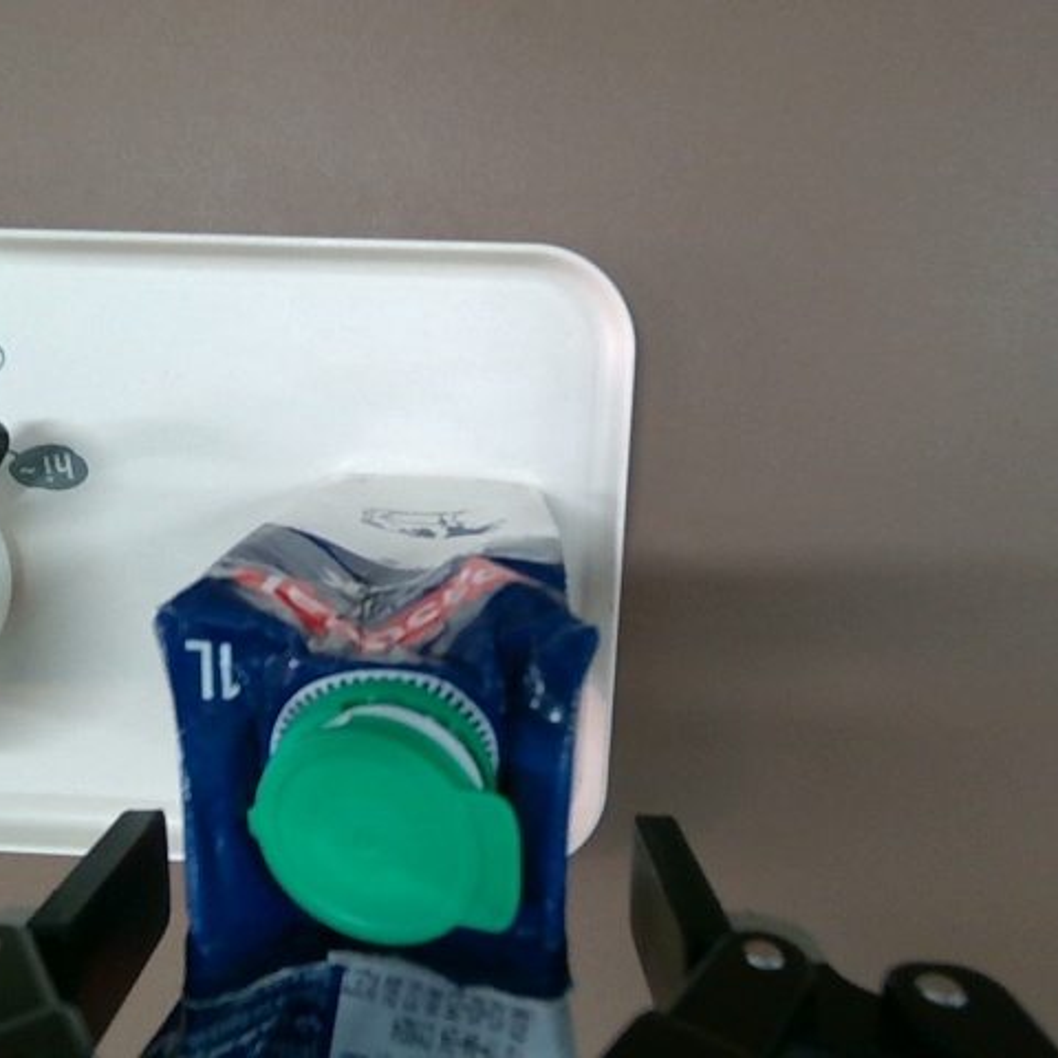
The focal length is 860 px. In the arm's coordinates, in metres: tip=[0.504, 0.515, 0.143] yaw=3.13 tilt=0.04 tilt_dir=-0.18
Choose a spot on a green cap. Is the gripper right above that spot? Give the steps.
Green cap: at (386, 834)
Going straight down, the gripper lands at: (407, 843)
Error right in the picture ~ 0.003 m
Error up in the picture ~ 0.029 m
Picture right, in the arm's axes = (cos(yaw), sin(yaw)) = (cos(3.13), sin(3.13)) = (-1.000, 0.012)
Picture up, in the arm's axes = (-sin(yaw), cos(yaw)) = (-0.012, -1.000)
Move = error right * picture right + error up * picture up = 0.003 * (-1.000, 0.012) + 0.029 * (-0.012, -1.000) = (-0.003, -0.029) m
Target = tip + move = (0.504, 0.515) + (-0.003, -0.029) = (0.501, 0.486) m
Distance to move = sqrt((-0.003)**2 + (-0.029)**2) = 0.029 m
Lined up (within 0.02 m)? 0.029 >= 0.02, so no
